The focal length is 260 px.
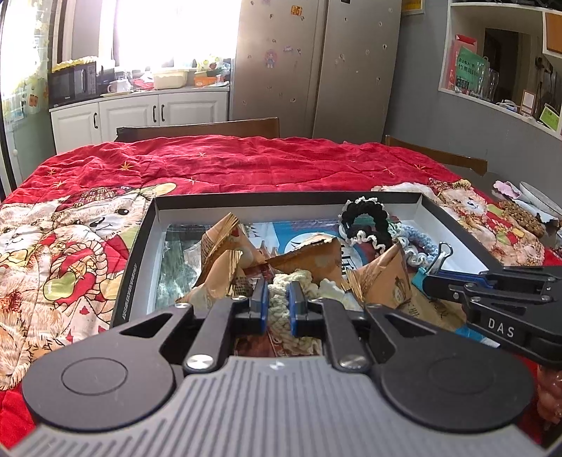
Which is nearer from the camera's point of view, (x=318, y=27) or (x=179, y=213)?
(x=179, y=213)

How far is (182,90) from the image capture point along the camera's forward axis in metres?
1.427

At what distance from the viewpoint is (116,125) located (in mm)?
1416

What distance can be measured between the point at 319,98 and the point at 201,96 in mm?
744

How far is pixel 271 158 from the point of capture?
0.432 meters

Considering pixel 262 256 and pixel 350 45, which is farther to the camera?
pixel 350 45

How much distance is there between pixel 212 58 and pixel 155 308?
1855 mm

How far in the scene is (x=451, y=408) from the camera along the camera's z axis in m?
0.036

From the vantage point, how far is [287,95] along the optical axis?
124.4 centimetres

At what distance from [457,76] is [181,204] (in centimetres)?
132.8

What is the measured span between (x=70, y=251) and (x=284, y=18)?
134.5 centimetres

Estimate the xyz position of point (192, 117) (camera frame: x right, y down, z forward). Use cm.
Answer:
(-55.1, -68.1, 152.2)

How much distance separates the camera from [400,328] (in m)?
0.081

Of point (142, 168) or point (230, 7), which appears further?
point (230, 7)

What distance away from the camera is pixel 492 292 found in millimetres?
123

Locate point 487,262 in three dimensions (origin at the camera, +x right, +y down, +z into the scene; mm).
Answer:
(217, 40, 204)

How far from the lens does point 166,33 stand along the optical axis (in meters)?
1.513
